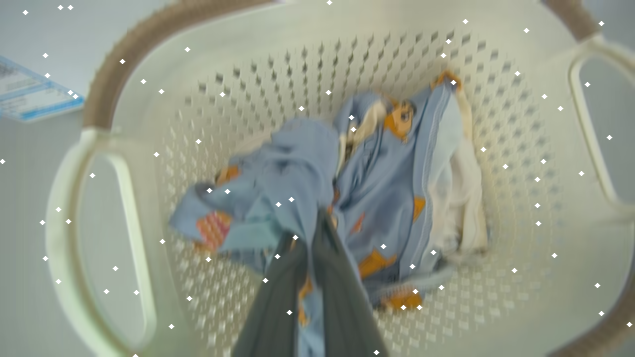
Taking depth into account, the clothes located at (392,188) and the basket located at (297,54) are 11.5 centimeters apart.
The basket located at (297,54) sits 14.7 centimeters from the camera.
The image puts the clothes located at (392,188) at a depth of 18.6 centimeters.
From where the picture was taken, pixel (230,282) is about 17.7 centimeters away.
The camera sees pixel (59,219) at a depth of 8.7 centimeters.
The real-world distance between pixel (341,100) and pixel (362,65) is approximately 3.5 centimeters.
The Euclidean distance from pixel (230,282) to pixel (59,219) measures 11.4 centimeters.
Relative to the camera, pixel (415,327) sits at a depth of 18.1 centimeters.
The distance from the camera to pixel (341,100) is 19.6 centimeters.
